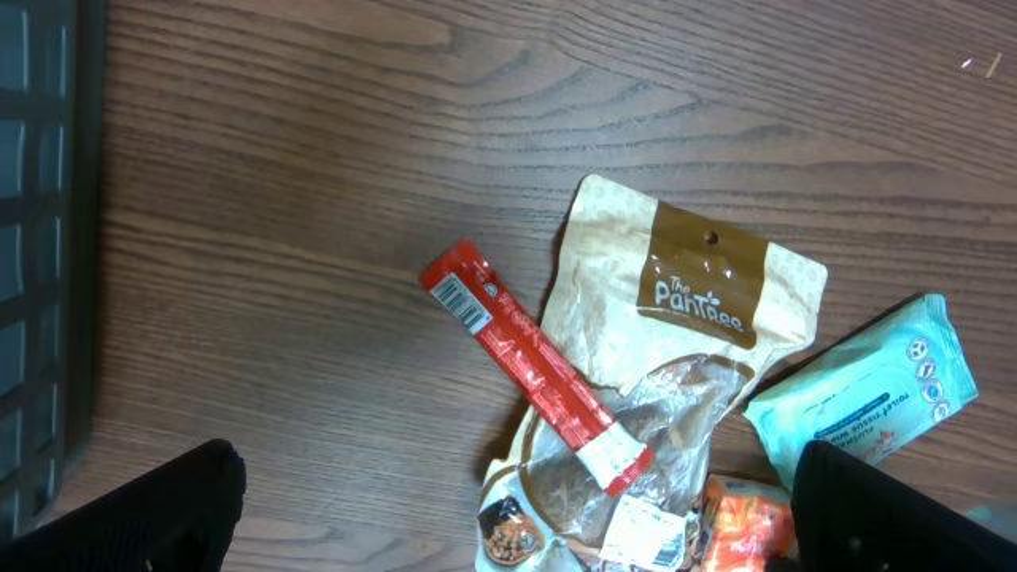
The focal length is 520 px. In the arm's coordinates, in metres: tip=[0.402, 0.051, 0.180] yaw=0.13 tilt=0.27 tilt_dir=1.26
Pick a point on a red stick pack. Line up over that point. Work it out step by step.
Red stick pack: pixel (461, 280)
Spot straight below the gripper: (470, 281)
Error right in the picture ~ -0.004 m
Error up in the picture ~ 0.001 m
Picture right, in the arm's axes = (cos(yaw), sin(yaw)) = (cos(0.13), sin(0.13)) = (0.992, 0.130)
Picture up, in the arm's axes = (-sin(yaw), cos(yaw)) = (-0.130, 0.992)
Move = error right * picture right + error up * picture up = -0.004 * (0.992, 0.130) + 0.001 * (-0.130, 0.992) = (-0.004, 0.000) m
Goal = tip + move = (0.402, 0.051) + (-0.004, 0.000) = (0.398, 0.051) m
Length of the move = sqrt((-0.004)**2 + 0.000**2) = 0.004 m
Lined up before the move (within 0.02 m)? 0.004 < 0.02, so yes
